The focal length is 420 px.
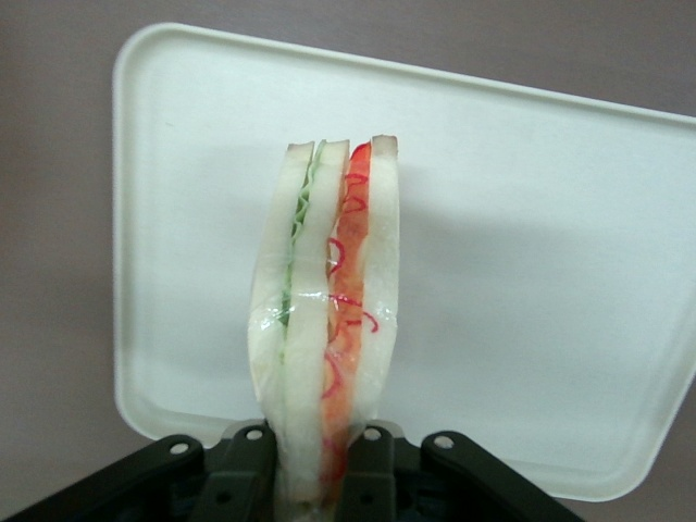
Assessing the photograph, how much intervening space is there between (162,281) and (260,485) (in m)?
0.21

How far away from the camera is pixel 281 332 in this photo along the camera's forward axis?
125mm

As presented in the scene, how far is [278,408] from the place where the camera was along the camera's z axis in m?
0.12

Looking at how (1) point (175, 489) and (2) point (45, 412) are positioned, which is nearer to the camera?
(1) point (175, 489)

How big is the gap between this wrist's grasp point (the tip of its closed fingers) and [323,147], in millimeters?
106

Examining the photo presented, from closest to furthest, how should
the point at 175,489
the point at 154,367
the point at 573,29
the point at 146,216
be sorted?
the point at 175,489 < the point at 573,29 < the point at 146,216 < the point at 154,367

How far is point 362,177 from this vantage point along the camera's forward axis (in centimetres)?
16.2

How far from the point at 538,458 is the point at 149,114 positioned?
35.1cm

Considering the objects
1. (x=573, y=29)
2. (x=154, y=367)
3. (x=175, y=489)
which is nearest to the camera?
(x=175, y=489)

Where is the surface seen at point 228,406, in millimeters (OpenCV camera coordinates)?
(-87, 99, 300)

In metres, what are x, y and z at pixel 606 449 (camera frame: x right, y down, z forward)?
(0.188, 0.135, 0.308)

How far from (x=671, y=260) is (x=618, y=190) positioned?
0.06 metres

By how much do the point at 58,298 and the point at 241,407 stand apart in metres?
0.14

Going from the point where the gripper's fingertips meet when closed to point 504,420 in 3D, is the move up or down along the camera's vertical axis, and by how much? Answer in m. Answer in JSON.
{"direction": "down", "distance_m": 0.058}

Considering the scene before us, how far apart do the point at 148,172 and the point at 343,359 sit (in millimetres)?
194

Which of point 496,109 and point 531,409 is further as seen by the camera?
point 531,409

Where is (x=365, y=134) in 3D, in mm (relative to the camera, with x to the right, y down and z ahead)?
(9, -77, 244)

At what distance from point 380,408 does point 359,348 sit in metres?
0.19

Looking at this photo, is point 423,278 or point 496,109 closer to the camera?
point 496,109

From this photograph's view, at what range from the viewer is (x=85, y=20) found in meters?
0.23

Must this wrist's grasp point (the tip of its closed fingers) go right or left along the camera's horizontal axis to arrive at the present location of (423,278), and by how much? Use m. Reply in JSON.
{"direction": "right", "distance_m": 0.059}

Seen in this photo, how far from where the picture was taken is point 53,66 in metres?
0.24

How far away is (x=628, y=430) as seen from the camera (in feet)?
0.99

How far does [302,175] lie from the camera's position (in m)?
0.17

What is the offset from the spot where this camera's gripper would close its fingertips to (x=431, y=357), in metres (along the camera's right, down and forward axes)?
(0.067, 0.009, 0.123)

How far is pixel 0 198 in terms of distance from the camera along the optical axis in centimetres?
25.8

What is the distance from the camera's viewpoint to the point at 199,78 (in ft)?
0.77
